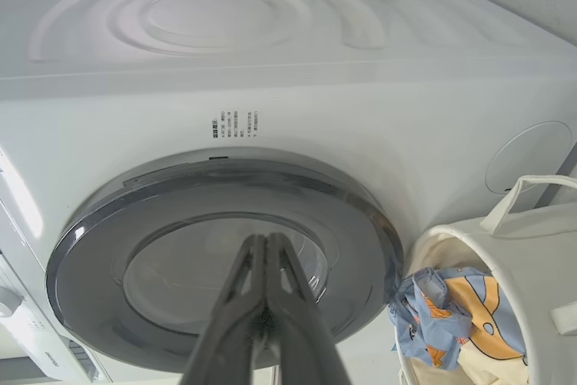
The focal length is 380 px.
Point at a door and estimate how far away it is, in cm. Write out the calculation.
Location: (101, 243)
Opposite edges: (47, 293), (391, 227)
Size in the image = √((391 − 47)² + (293 − 227)²) = 350 px
Actual size ≈ 43.8 cm
Depth = focal length × actual size ÷ size in the image = 380 × 43.8 ÷ 350 = 47.6 cm
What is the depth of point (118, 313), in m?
0.56
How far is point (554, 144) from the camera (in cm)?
46.2
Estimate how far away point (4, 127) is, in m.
0.35
